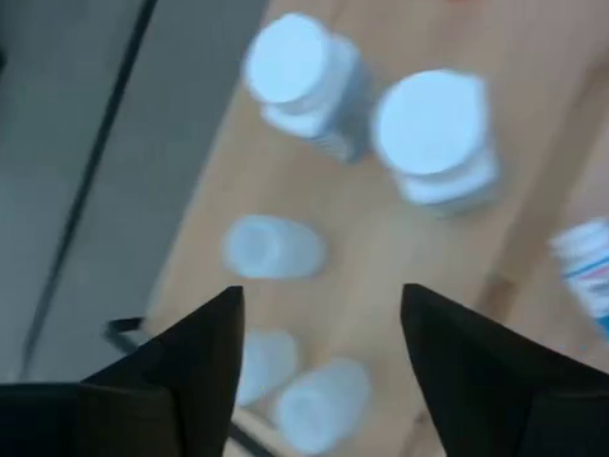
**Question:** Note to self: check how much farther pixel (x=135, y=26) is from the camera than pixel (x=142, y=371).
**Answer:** 1591 mm

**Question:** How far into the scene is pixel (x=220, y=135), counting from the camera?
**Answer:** 285 mm

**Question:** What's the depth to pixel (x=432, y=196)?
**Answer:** 167 mm

